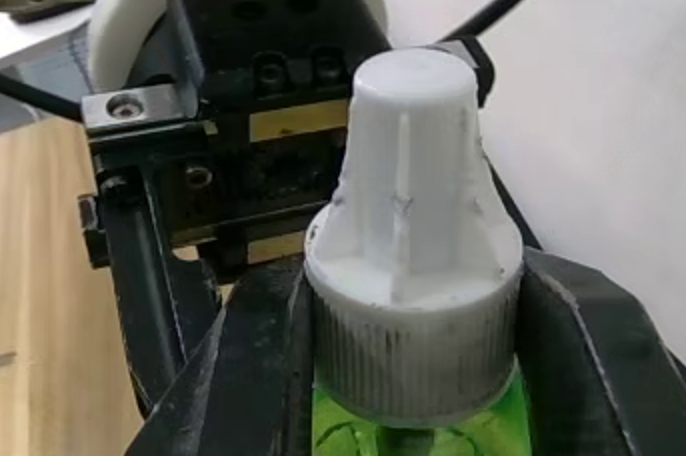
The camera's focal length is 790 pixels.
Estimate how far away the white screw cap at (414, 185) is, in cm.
9.2
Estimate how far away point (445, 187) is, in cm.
8.4
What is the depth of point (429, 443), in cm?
9.7
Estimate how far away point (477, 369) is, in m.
0.091
